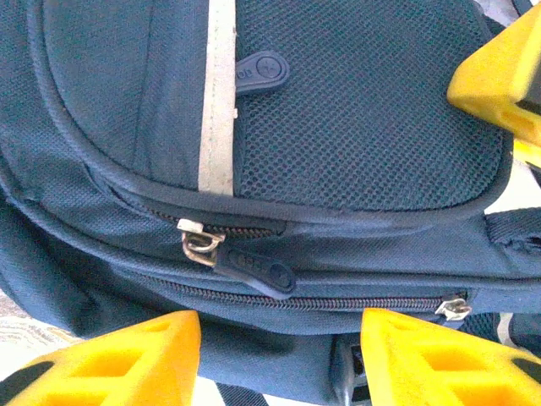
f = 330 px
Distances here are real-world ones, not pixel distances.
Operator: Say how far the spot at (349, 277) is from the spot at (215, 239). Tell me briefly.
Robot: roughly 5.3 centimetres
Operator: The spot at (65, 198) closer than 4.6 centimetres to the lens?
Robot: No
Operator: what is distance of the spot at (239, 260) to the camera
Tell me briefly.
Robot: 10.2 centimetres.
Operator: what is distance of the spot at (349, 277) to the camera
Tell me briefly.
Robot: Maybe 12.0 centimetres.
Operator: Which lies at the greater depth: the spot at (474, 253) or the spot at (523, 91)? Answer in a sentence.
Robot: The more distant is the spot at (474, 253).
